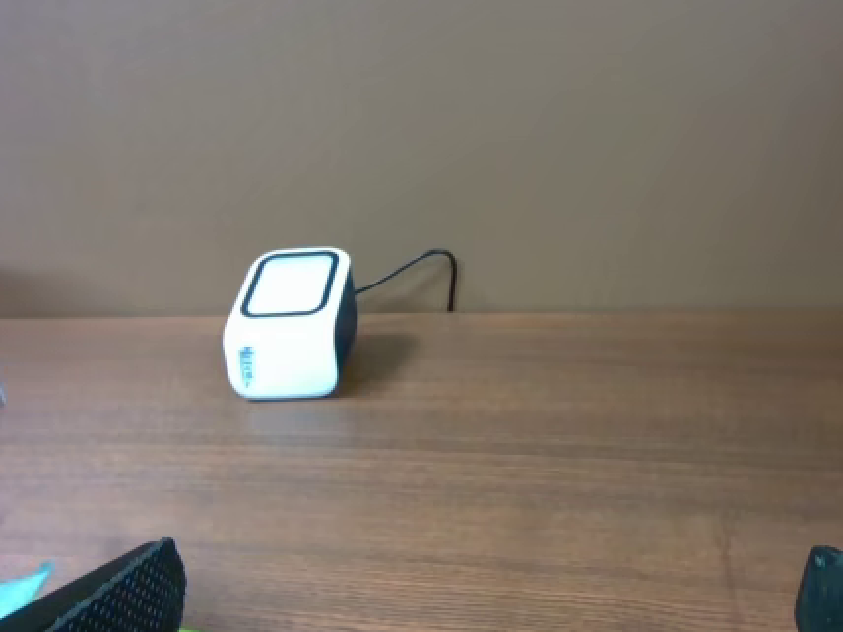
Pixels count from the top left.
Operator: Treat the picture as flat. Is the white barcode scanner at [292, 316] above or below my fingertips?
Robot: In the picture, the white barcode scanner at [292, 316] is above the fingertips.
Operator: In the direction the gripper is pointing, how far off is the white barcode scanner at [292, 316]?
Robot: Looking down the gripper's axis, the fingertips are behind the white barcode scanner at [292, 316] by 385 millimetres.
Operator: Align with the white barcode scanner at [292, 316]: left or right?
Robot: To reach the white barcode scanner at [292, 316], the hand has to go left.
